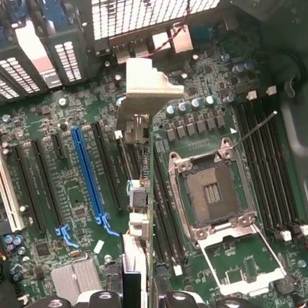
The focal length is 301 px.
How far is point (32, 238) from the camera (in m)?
0.304
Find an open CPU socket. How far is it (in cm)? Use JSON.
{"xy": [211, 191], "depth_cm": 30.7}
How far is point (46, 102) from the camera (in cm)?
30.0
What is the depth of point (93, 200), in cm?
29.7
